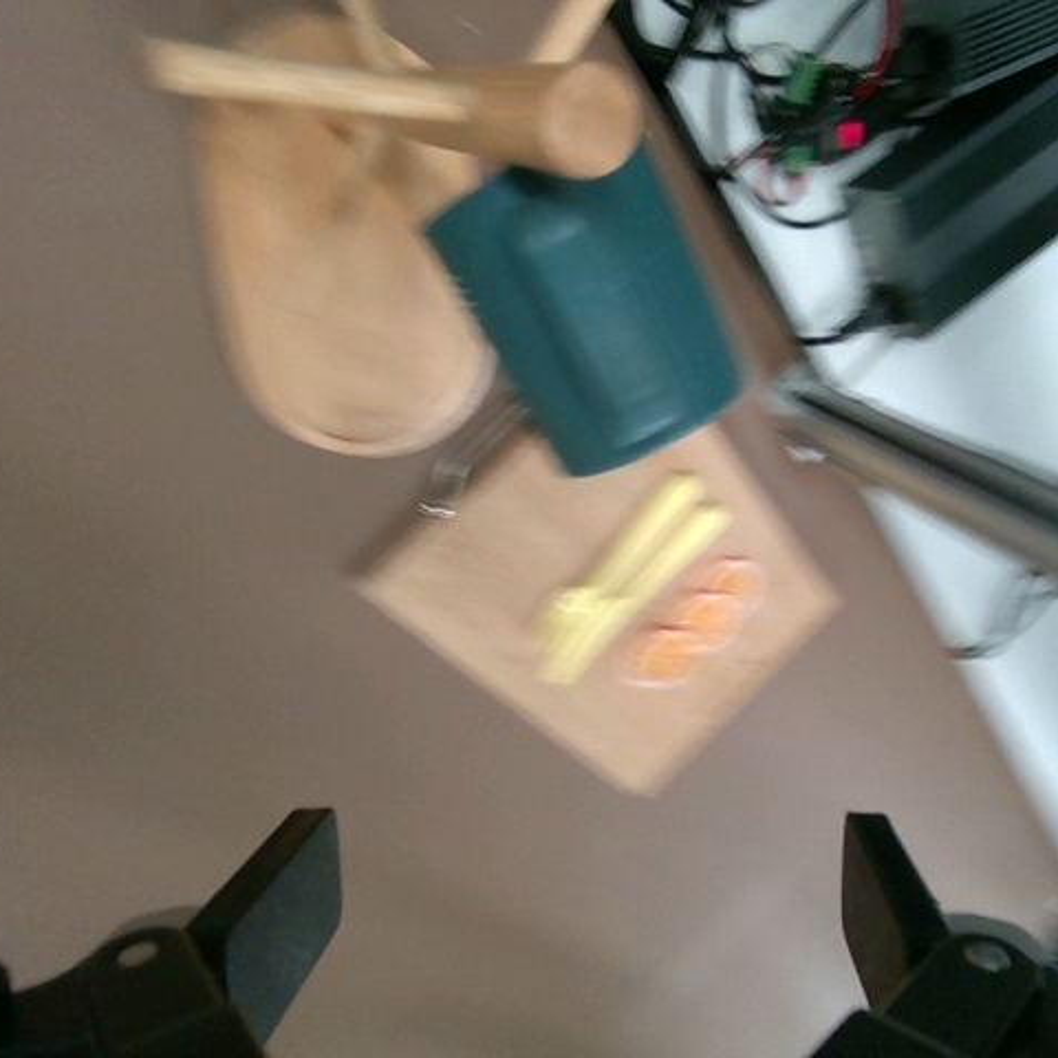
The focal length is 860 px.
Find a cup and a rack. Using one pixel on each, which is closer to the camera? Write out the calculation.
Cup: at (587, 305), depth ≈ 22.0 cm
Rack: at (351, 265), depth ≈ 44.5 cm
Depths: 22.0 < 44.5
Closer to the camera: cup
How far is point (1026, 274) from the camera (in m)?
0.724
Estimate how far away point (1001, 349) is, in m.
0.748
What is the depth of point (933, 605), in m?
0.857
